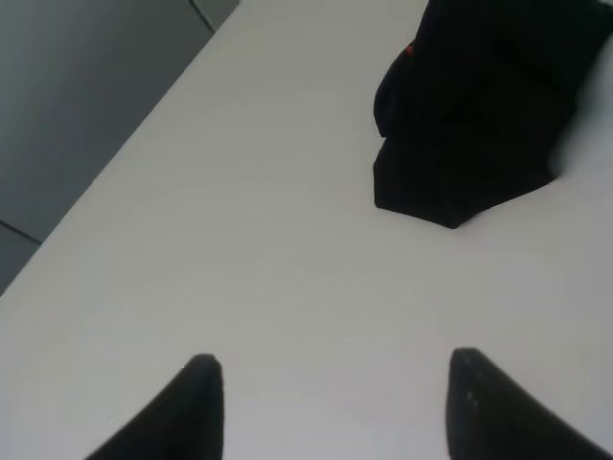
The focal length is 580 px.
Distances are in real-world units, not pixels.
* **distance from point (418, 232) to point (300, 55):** 26 cm.
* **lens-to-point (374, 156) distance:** 55 cm.
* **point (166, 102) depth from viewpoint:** 69 cm.
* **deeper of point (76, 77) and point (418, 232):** Point (76, 77).
